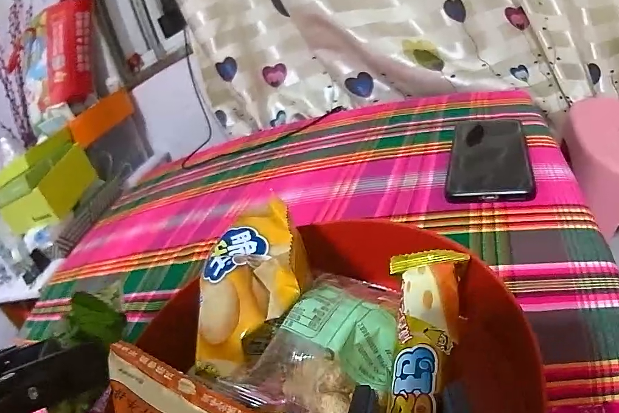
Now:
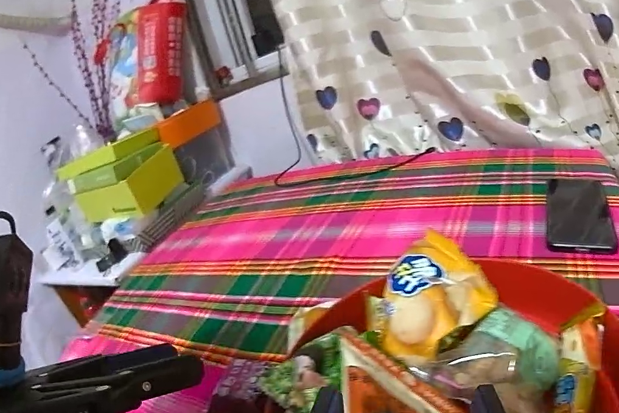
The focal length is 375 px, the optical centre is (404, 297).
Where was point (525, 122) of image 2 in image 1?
[438, 67]
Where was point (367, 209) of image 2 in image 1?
[258, 181]
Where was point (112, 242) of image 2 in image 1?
[35, 252]
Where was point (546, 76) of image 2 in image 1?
[461, 17]
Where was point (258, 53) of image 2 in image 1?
[166, 34]
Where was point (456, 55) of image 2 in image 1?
[356, 4]
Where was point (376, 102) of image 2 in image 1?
[282, 67]
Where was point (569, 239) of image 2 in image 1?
[472, 186]
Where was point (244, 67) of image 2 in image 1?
[153, 51]
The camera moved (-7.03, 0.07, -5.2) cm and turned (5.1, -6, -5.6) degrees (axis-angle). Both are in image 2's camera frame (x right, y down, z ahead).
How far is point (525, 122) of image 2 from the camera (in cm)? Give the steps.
In image 1: (438, 67)
Lens distortion: too large to triangulate
Depth by eye ≈ 57.5 cm
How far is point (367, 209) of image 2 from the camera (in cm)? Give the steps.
In image 1: (258, 181)
Lens distortion: too large to triangulate
Depth by eye ≈ 49.8 cm
